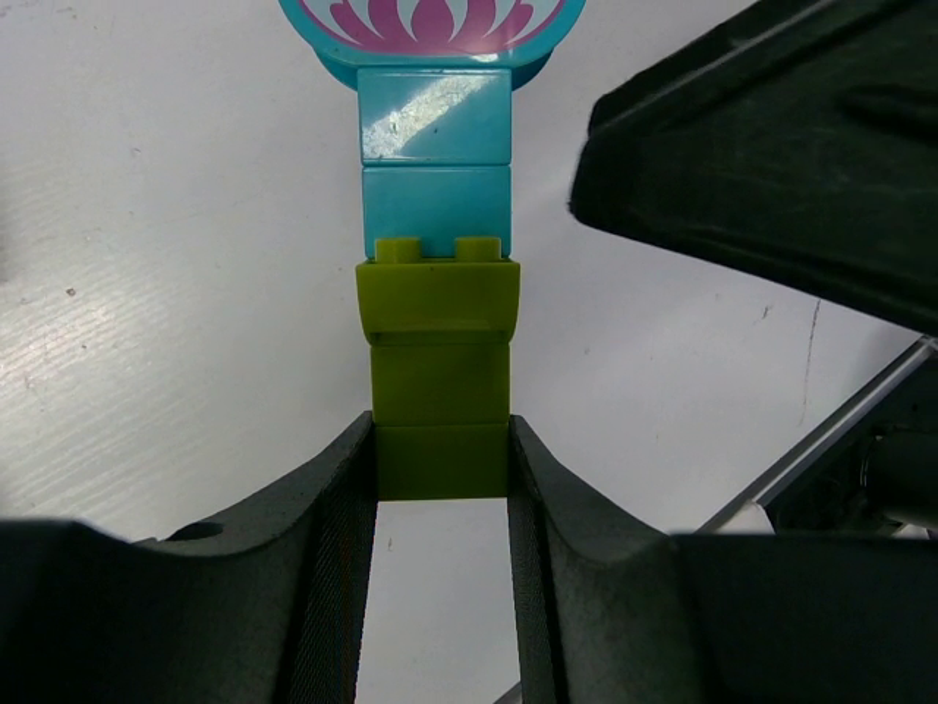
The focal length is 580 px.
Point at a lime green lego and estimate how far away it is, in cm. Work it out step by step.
Position in the image: (415, 301)
Opposite edges: (358, 293), (519, 290)
Apparent span = sqrt((519 - 358)^2 + (293 - 290)^2) = 161 px
Physical span ≈ 3.4 cm
Distance = focal length * physical span / apparent span = 580 * 3.4 / 161 = 12.2 cm
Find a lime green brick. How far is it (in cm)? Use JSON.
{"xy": [441, 462], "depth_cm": 13.6}
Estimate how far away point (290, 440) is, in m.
0.266
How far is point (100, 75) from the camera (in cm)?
23.5
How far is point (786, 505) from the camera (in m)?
0.367
